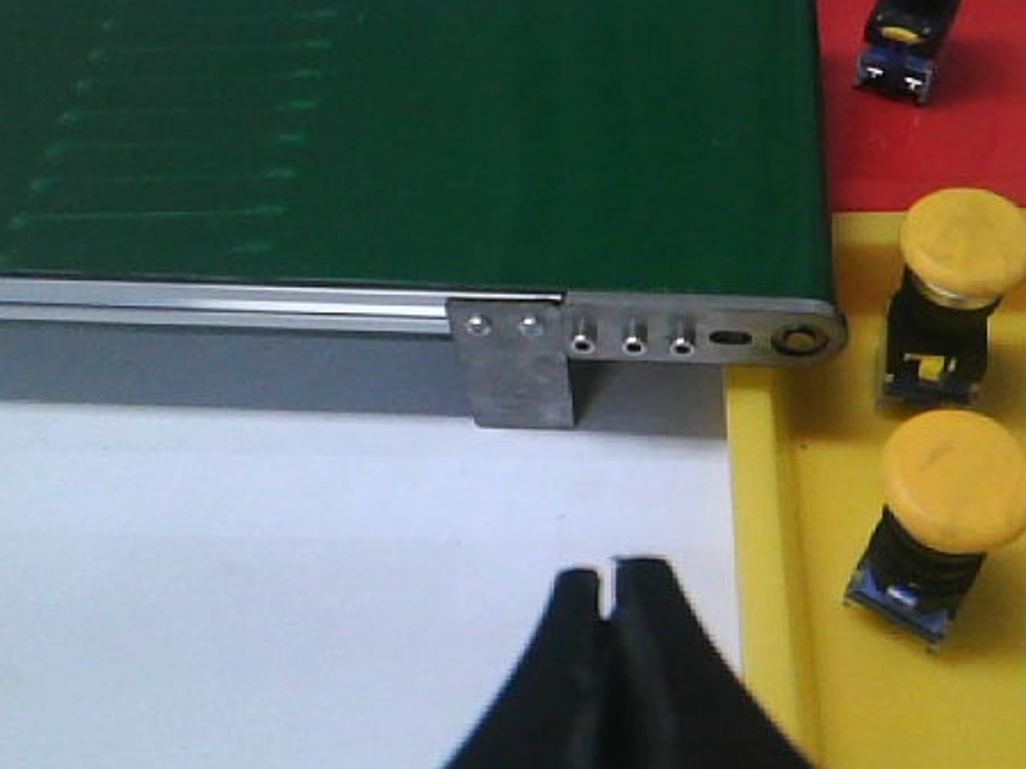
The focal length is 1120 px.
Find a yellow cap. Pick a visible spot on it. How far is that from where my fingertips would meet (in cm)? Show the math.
Where the fingertips would meet: pixel (632, 653), depth ≈ 11.7 cm
Yellow cap: pixel (963, 484), depth ≈ 27.2 cm
Forward = object depth − fingertip depth = 27.2 − 11.7 = 15.5 cm
Right of the fingertips ≈ 8.4 cm
Down from the fingertips ≈ 0.2 cm
Total distance = √(forward² + right² + down²) = √(15.5² + 8.4² + 0.2²) = 17.6 cm
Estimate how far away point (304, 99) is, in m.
0.363
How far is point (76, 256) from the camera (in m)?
0.329
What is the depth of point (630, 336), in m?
0.320
